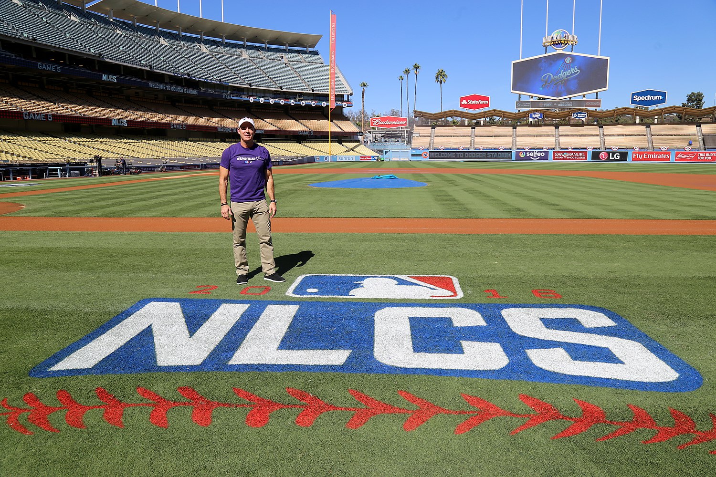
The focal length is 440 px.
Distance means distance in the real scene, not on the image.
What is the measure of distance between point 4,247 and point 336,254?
6.06m

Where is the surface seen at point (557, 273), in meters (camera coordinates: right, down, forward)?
(2.69, 0.47, 5.94)

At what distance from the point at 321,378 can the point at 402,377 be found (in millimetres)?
587

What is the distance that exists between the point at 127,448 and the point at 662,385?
345 centimetres

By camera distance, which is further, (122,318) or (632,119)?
(632,119)

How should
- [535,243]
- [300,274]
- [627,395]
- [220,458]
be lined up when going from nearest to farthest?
[220,458] → [627,395] → [300,274] → [535,243]

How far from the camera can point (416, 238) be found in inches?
331

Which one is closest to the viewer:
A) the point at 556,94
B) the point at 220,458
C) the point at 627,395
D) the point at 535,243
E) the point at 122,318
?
the point at 220,458

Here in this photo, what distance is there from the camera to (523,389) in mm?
3023

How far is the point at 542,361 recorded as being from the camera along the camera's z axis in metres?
3.41

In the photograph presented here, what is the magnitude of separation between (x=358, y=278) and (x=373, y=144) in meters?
76.3

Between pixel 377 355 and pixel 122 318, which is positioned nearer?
pixel 377 355

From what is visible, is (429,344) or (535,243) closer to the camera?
(429,344)

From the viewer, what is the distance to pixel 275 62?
71000 millimetres

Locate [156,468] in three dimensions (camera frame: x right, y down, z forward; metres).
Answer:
(-1.06, 1.21, 2.32)

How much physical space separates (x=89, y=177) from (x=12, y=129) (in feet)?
43.8

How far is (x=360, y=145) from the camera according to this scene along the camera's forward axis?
7269cm

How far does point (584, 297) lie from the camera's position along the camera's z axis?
4.93m

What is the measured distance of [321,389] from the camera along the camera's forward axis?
3.06 metres

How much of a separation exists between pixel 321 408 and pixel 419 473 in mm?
788

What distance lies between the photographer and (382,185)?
20.3m

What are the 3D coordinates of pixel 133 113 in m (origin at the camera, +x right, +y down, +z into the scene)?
(-24.46, -13.60, 48.09)

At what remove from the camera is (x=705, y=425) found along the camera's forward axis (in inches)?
103
